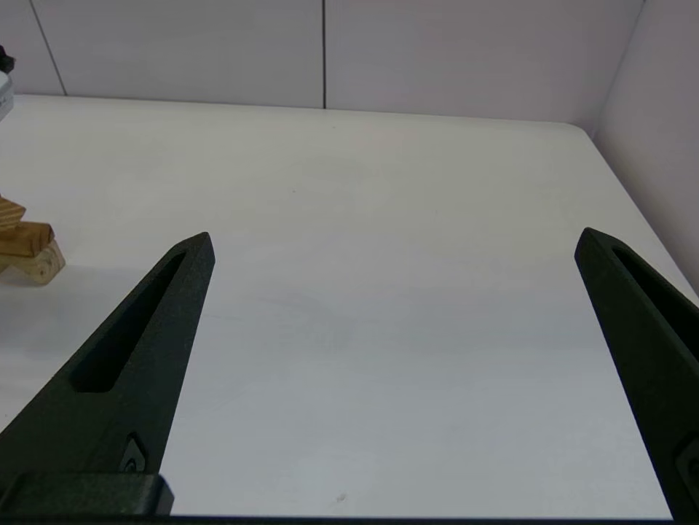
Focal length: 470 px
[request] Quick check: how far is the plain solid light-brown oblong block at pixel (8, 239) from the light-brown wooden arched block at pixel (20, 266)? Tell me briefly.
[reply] Approximately 29 mm.
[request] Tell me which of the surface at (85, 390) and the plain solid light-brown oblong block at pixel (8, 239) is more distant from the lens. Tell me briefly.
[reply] The plain solid light-brown oblong block at pixel (8, 239), by depth.
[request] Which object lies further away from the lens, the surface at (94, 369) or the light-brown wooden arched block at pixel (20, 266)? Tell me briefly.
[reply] That would be the light-brown wooden arched block at pixel (20, 266).
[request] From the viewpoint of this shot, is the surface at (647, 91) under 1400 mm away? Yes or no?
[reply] yes
